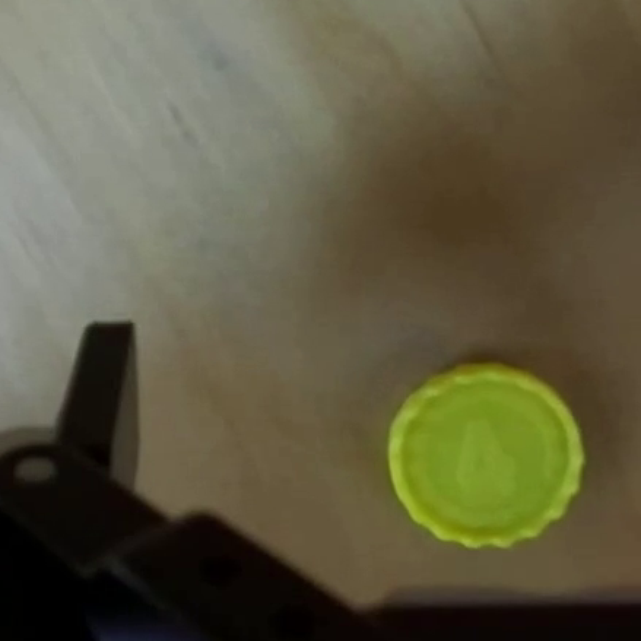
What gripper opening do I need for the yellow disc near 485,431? I'd say 3.2cm.
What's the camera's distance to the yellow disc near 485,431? Estimated at 18.0cm.
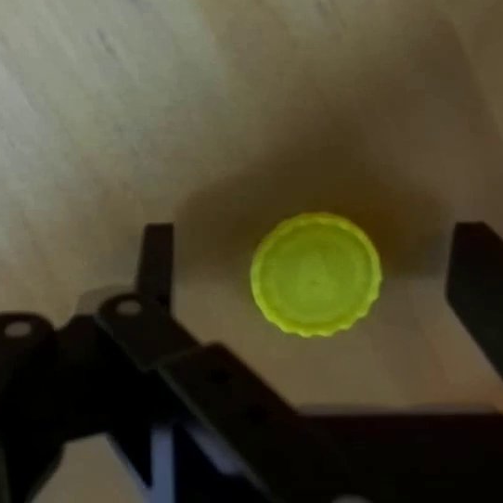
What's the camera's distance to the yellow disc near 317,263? Estimated at 16.3cm.
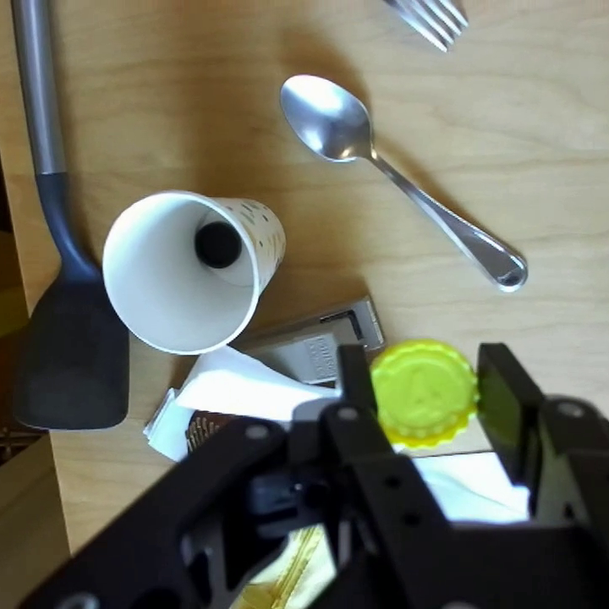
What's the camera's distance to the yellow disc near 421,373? Estimated at 16.6cm.
